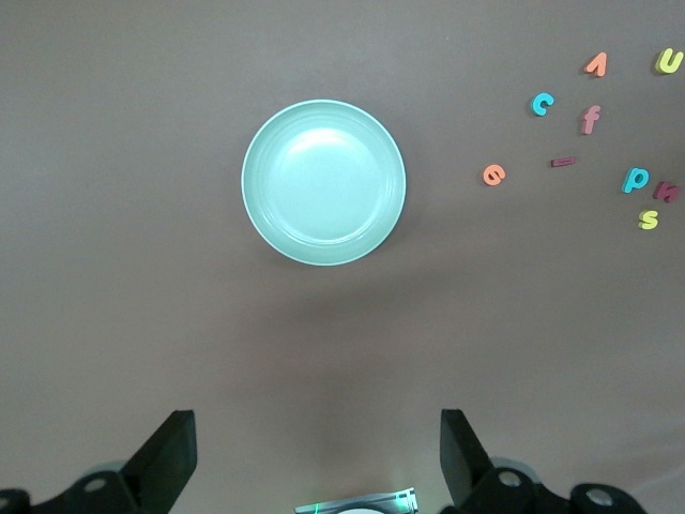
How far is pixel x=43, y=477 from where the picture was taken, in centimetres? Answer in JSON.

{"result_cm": 63.6}

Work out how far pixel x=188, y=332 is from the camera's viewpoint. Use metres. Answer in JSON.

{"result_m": 0.574}

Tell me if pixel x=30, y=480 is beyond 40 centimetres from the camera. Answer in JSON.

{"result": true}

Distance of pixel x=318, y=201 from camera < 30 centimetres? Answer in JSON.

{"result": false}

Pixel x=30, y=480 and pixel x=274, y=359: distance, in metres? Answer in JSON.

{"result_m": 0.438}

